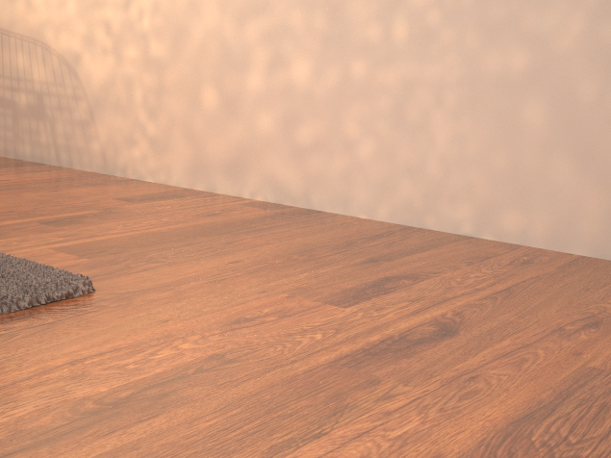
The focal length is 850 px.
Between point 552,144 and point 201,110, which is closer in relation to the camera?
point 552,144

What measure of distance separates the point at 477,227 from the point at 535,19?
0.44 meters

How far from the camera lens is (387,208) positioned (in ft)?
6.75

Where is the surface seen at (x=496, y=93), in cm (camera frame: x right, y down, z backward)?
(41, -28, -186)

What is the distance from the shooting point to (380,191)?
6.77ft

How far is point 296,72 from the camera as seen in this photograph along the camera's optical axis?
2.17m

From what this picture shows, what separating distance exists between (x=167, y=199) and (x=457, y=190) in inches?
29.8

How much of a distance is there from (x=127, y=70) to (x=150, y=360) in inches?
65.1

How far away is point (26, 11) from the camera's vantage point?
9.08 feet

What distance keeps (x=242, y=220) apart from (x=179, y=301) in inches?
27.9

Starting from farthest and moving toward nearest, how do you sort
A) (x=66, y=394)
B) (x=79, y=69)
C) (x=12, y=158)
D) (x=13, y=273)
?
(x=12, y=158)
(x=79, y=69)
(x=13, y=273)
(x=66, y=394)

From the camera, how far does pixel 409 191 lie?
2.02 meters

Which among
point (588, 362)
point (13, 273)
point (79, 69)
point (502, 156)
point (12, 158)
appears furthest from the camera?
point (12, 158)

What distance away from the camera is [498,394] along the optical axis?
966 millimetres

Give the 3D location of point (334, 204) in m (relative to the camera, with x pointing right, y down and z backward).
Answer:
(0.07, -0.06, -2.15)

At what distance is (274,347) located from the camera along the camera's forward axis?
3.59 ft

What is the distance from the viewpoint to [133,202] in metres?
2.16

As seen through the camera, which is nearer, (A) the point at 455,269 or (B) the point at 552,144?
(A) the point at 455,269

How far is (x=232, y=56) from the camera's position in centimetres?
229

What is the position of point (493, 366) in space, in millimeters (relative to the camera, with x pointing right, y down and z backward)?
(239, 173, -1065)

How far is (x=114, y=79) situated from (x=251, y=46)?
53 centimetres

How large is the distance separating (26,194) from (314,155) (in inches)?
29.0

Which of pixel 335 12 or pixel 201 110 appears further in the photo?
pixel 201 110
